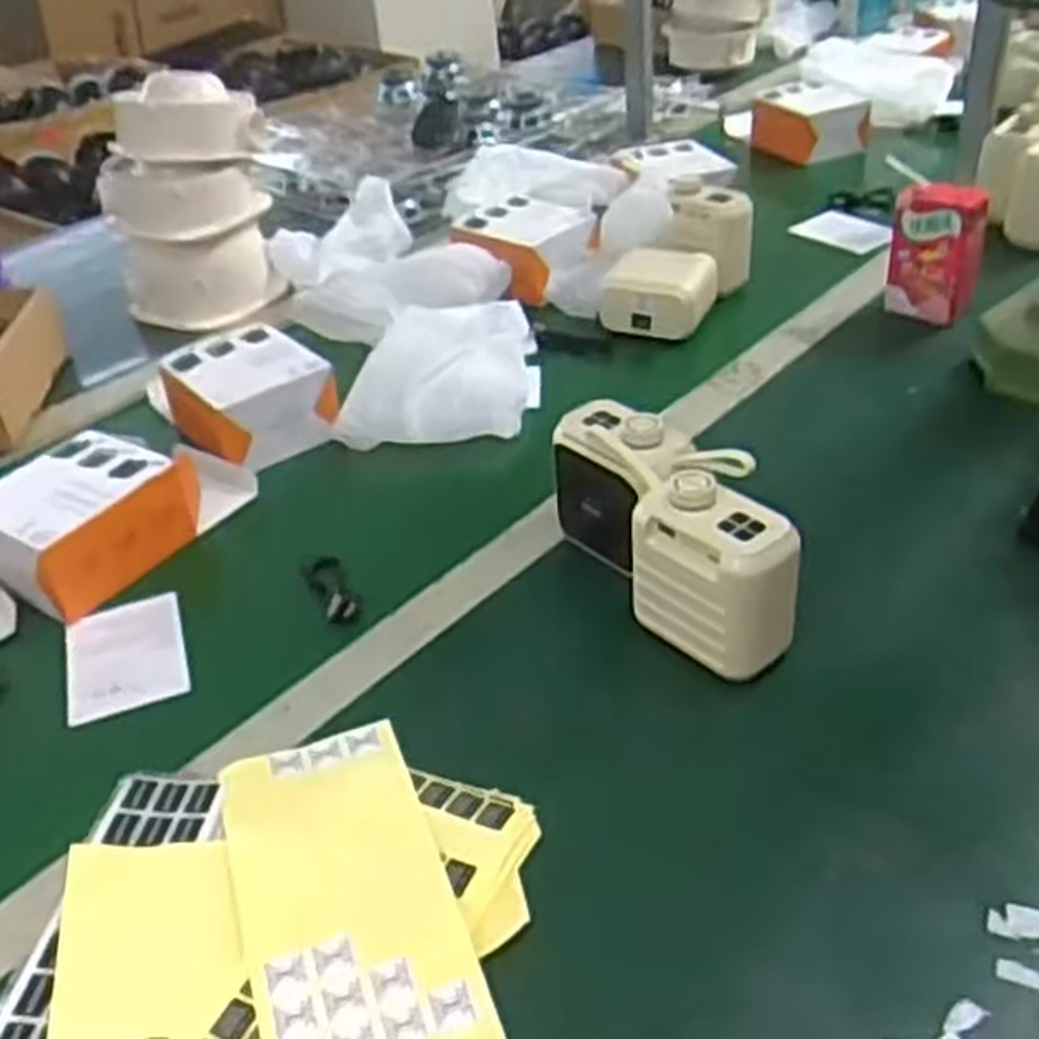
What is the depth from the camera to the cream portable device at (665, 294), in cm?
97.1
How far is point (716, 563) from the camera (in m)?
0.578
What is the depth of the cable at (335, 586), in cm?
70.0
